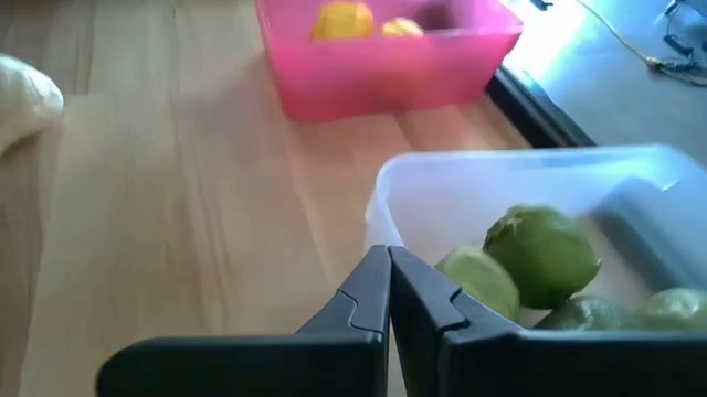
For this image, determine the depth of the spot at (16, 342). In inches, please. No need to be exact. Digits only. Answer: 6
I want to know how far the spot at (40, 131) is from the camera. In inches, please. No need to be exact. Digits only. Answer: 9
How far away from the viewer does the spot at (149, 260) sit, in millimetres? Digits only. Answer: 185
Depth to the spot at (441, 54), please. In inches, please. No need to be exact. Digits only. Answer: 10
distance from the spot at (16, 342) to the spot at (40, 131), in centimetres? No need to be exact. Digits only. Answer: 14
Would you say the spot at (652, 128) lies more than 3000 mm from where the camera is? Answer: no
